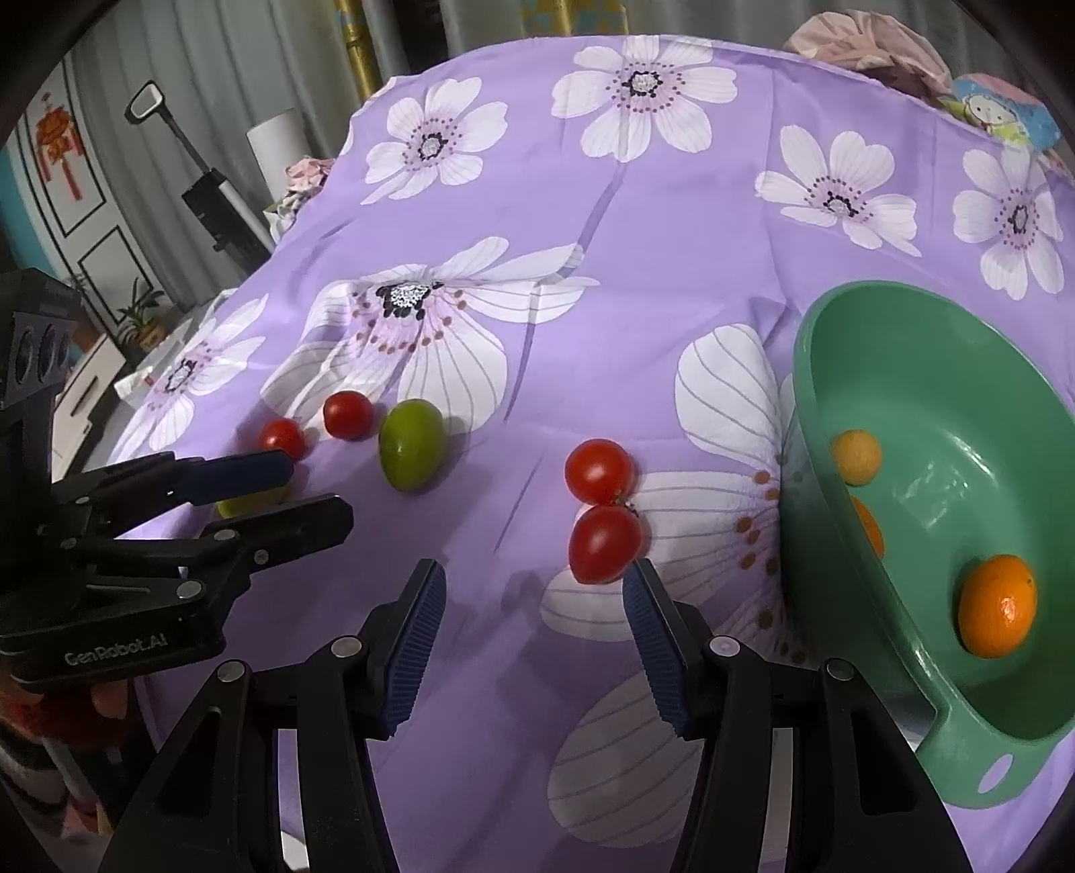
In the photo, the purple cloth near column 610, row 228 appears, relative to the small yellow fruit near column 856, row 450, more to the left.
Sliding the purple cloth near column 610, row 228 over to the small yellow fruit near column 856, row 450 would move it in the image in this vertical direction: down.
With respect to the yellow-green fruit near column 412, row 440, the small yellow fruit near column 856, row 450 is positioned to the right in the frame.
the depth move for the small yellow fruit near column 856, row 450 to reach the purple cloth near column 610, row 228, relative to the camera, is farther
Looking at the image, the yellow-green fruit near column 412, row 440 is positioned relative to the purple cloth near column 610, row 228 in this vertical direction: down.
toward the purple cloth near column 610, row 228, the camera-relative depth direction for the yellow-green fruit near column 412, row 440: farther
